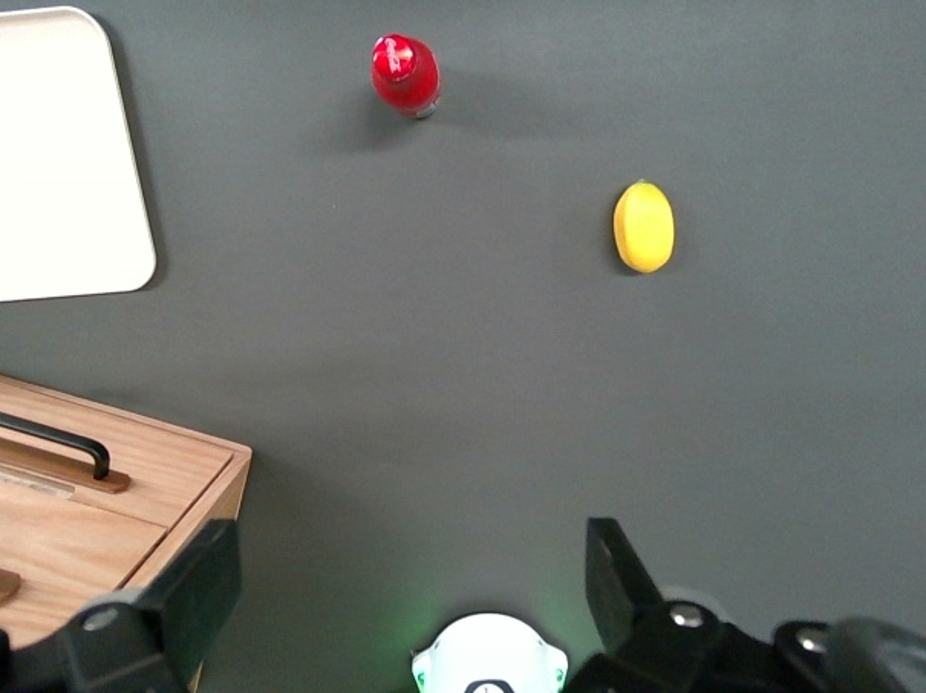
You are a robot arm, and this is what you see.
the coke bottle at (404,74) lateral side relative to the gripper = left
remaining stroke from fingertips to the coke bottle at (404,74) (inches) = 12.3
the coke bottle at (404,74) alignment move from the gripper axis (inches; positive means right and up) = -0.8, 8.0
